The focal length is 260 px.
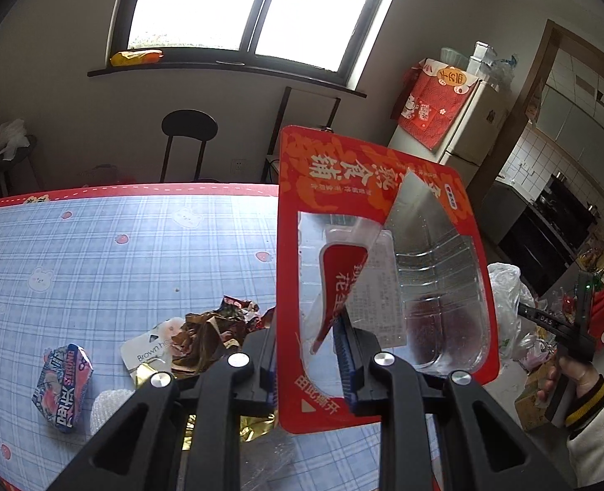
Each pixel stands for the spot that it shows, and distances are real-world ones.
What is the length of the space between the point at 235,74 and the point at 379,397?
53.65 inches

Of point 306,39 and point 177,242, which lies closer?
point 177,242

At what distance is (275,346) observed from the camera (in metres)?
0.09

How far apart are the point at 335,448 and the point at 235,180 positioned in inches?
59.24

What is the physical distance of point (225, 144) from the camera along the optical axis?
51.54 inches

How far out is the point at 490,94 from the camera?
947 millimetres

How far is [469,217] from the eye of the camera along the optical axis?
0.14 meters

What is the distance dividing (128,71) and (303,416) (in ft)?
4.41

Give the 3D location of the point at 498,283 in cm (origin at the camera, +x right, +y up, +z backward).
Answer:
(32.2, -6.1, -32.6)

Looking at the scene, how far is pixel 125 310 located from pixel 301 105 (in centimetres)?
138.3

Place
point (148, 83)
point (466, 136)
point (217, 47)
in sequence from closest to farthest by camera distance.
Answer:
point (148, 83), point (217, 47), point (466, 136)

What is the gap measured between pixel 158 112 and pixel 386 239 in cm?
130.8

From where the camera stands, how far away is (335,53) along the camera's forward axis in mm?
1291

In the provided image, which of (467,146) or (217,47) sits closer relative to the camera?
(217,47)

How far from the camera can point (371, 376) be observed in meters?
0.07

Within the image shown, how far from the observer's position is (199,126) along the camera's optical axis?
85.7 cm

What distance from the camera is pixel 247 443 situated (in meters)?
0.20

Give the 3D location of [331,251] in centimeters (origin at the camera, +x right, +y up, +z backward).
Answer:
(1.3, -0.3, -11.1)

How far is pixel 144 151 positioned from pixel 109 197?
849mm

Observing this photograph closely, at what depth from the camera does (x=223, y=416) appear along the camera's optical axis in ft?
0.17

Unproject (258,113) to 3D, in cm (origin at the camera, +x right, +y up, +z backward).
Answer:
(-24.2, 72.0, -125.6)

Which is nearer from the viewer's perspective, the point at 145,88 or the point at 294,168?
the point at 294,168

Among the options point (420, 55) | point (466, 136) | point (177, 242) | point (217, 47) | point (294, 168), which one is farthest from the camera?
point (420, 55)
